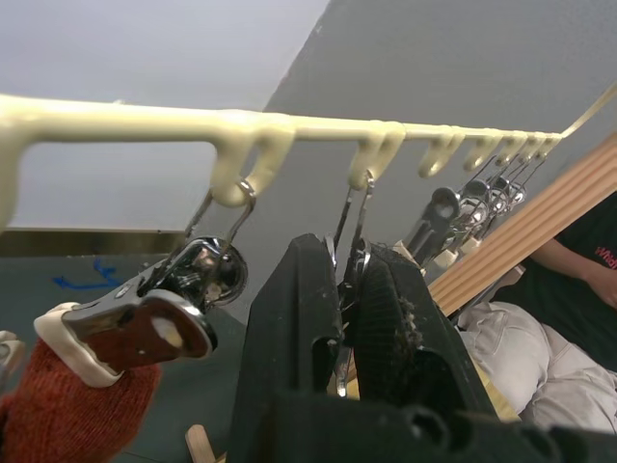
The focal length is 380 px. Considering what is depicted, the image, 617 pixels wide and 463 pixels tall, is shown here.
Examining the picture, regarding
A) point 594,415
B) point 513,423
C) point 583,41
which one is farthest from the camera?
point 594,415

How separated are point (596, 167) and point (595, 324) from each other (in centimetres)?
76.4

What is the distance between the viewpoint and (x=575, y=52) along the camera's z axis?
1.537 feet

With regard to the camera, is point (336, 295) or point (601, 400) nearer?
point (336, 295)

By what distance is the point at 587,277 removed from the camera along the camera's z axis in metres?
0.889

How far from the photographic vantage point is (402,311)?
0.232 feet

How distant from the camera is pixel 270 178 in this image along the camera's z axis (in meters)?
0.087

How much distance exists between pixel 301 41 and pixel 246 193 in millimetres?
913

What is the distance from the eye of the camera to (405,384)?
65 mm

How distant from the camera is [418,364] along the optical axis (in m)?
0.064

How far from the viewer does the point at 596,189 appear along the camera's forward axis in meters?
0.368

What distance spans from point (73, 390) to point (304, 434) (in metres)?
0.102

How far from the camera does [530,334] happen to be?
1034 mm

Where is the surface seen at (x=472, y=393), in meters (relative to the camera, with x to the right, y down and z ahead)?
(0.026, 0.026, 0.061)

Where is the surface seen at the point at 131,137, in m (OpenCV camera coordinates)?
(-0.032, -0.017, 0.068)

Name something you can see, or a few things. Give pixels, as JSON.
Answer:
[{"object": "cream-tipped clip", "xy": [125, 328]}]

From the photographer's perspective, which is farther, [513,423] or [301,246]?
[301,246]

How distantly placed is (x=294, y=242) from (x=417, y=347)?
0.123ft
